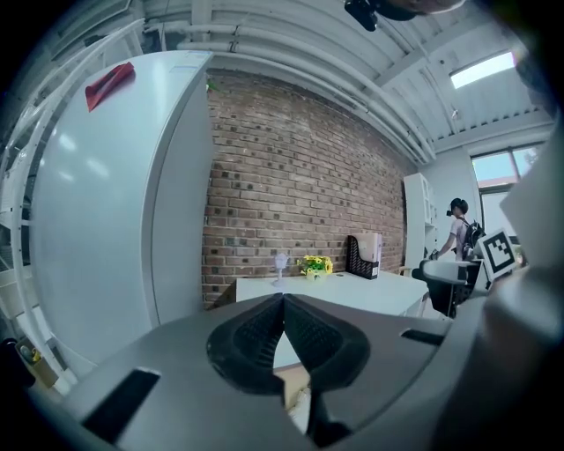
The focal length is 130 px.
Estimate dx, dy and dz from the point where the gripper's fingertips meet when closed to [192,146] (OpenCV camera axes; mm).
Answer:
(-290, -302, 226)

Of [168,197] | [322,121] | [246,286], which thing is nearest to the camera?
[168,197]

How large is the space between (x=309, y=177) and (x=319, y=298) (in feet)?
2.775

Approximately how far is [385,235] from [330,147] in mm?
1172

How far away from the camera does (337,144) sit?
3.759 feet

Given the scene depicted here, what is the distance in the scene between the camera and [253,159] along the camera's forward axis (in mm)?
862

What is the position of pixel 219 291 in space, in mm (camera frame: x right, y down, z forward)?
(-395, 416, 748)

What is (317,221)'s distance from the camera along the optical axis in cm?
100.9

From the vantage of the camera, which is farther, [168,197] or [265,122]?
[265,122]

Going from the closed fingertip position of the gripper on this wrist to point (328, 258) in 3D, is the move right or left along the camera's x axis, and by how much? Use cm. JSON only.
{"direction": "right", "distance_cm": 29.5}

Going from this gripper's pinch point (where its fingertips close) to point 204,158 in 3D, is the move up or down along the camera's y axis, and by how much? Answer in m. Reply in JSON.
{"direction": "up", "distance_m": 0.350}

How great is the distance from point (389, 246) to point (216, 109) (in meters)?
2.242

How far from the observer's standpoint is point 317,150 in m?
1.053

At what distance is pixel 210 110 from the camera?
0.760 meters

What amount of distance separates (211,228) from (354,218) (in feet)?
3.889

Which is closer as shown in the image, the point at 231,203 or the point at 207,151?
the point at 207,151

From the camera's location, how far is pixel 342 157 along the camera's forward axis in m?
1.154

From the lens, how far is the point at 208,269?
0.734m

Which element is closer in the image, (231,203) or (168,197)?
(168,197)

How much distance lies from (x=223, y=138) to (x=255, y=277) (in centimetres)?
98.6

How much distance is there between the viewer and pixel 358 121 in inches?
52.79

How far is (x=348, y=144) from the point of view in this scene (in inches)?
47.59

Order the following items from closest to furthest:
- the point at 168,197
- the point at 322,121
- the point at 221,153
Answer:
1. the point at 168,197
2. the point at 221,153
3. the point at 322,121

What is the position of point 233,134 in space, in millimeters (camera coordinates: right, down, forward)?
(-349, -661, 822)

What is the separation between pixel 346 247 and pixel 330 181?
1.986 feet

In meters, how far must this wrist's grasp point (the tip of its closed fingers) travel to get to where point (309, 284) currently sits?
0.764

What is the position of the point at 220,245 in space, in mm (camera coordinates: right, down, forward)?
(-377, 121, 768)
